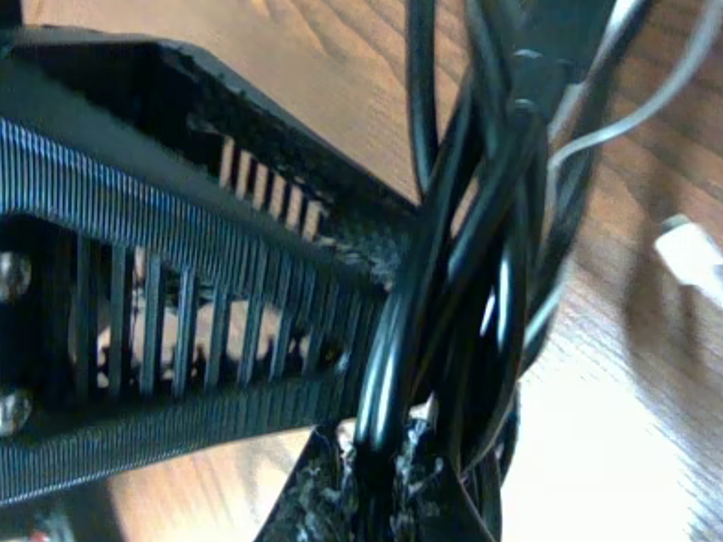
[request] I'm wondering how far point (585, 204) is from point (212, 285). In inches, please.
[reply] 7.6 inches
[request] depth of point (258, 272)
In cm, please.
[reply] 8.5 centimeters
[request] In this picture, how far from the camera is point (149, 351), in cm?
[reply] 8.6 centimeters
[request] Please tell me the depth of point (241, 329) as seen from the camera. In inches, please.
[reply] 3.5 inches
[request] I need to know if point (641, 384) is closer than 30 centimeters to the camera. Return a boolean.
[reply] True
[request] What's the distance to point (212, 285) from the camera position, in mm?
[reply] 83 millimeters
